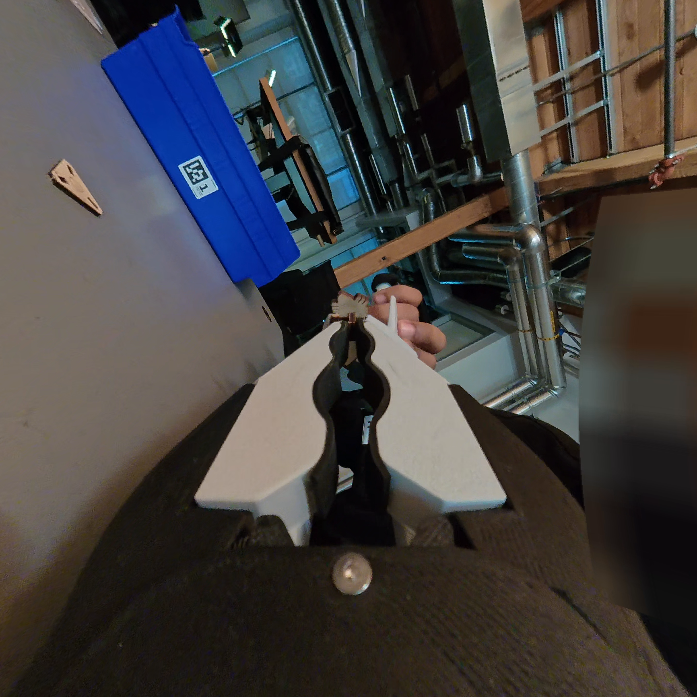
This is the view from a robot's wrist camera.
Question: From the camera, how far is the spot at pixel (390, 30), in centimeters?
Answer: Approximately 396 centimeters.

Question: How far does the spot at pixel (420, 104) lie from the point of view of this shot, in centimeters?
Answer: Approximately 403 centimeters.

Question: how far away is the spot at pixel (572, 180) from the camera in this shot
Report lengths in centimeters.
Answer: Approximately 255 centimeters.

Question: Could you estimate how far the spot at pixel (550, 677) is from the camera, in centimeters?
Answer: Approximately 4 centimeters.

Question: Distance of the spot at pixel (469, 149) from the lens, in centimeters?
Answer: Approximately 279 centimeters.

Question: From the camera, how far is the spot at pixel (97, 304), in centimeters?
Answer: Approximately 15 centimeters.

